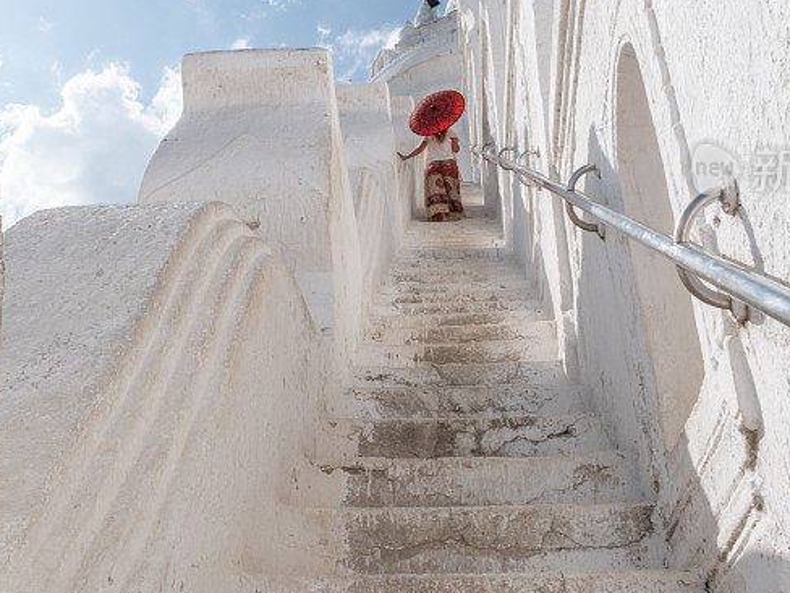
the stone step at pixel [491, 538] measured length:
113 centimeters
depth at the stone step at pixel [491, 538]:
344 centimeters
